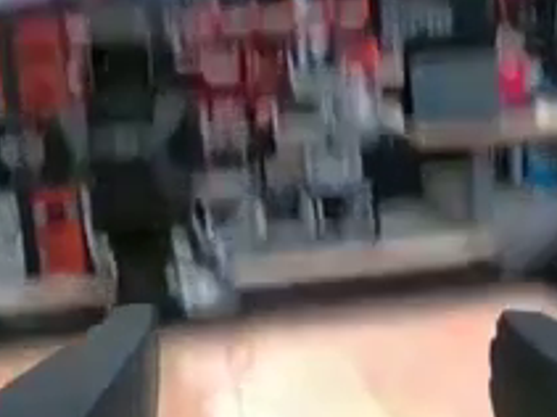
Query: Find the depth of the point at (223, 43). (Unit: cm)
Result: about 234.0 cm
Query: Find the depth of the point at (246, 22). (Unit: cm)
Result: about 231.5 cm
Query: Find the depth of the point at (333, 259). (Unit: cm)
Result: about 87.2 cm
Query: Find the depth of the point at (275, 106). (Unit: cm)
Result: about 237.0 cm
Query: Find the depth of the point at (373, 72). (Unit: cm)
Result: about 239.3 cm
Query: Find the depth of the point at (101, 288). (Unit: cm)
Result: about 81.6 cm
